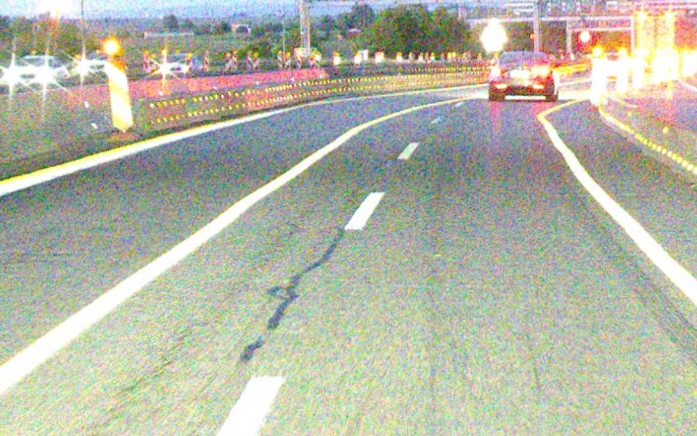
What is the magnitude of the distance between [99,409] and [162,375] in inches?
45.9

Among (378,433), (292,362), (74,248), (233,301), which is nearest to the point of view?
(378,433)

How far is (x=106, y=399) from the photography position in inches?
516

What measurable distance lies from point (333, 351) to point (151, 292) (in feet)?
12.1

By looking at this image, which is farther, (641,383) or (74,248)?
(74,248)

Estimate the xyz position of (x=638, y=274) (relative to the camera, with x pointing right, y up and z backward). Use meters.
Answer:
(1.86, -0.37, -19.81)

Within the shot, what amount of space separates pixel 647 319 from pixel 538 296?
145 cm

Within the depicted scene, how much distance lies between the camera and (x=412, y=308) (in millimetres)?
17428

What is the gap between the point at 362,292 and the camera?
18.6m

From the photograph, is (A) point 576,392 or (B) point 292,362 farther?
(B) point 292,362

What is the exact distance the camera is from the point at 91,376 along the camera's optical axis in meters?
14.0

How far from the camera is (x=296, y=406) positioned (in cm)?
1285

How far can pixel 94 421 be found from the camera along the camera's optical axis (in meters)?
12.4

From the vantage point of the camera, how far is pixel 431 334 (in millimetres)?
15896

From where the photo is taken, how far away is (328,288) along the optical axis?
18.8m

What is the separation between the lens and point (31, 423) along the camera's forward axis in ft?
40.2

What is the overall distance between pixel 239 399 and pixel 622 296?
5.52 meters

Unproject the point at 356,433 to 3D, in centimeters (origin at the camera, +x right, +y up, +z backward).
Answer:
(3, -82, -1192)

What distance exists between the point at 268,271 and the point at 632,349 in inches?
216

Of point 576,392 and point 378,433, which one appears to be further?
point 576,392

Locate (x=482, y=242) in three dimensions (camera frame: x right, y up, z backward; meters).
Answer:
(1.01, -0.18, -23.30)

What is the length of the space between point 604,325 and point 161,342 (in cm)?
253

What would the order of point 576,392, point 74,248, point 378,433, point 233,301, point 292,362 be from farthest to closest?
point 74,248 → point 233,301 → point 292,362 → point 576,392 → point 378,433
